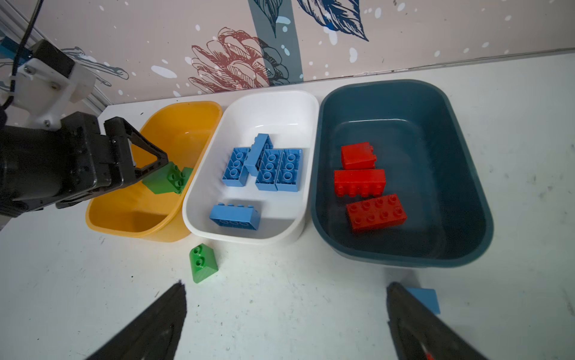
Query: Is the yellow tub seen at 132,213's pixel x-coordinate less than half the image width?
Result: yes
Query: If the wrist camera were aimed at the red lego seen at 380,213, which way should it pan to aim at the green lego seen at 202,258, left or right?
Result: left
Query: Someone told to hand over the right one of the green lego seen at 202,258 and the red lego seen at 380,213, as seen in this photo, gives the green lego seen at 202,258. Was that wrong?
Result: yes
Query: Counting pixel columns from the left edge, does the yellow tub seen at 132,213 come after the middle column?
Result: no
